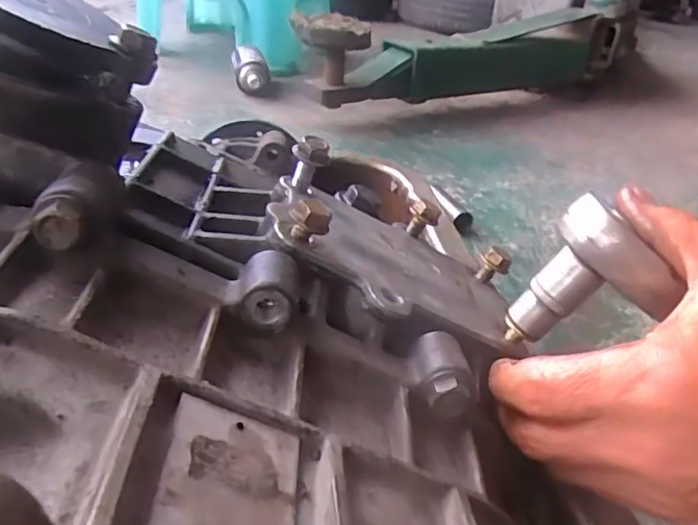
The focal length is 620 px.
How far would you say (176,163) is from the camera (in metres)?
0.29

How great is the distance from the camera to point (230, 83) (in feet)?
3.71

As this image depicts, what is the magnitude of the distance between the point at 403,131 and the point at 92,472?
93.5cm

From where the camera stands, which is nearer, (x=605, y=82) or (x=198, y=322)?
(x=198, y=322)

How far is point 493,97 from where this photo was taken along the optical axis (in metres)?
1.20

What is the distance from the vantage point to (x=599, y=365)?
0.20 metres

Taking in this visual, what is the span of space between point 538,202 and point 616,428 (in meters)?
0.62

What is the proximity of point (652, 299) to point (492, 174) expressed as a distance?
0.66m

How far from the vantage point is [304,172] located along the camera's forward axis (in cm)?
27.6

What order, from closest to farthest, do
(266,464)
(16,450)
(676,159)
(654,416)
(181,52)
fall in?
(16,450) → (266,464) → (654,416) → (676,159) → (181,52)

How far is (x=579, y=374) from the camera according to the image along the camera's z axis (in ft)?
0.67

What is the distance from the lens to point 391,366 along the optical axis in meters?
0.22

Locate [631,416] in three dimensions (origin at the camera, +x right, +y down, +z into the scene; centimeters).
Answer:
(9.0, 4.9, 19.5)

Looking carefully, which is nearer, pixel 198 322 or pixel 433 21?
pixel 198 322

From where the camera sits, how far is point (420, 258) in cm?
28.1

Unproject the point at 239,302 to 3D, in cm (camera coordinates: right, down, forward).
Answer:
(-3.5, 1.3, 19.7)

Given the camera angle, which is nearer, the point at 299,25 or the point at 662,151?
the point at 299,25

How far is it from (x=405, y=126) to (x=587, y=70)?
0.56 metres

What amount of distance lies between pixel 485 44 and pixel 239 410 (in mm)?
1038

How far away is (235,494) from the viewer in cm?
14.9

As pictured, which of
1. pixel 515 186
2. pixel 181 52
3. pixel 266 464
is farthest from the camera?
pixel 181 52

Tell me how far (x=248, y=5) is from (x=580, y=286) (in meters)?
1.05

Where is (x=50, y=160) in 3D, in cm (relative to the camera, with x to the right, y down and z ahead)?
(-9.7, -3.3, 20.1)
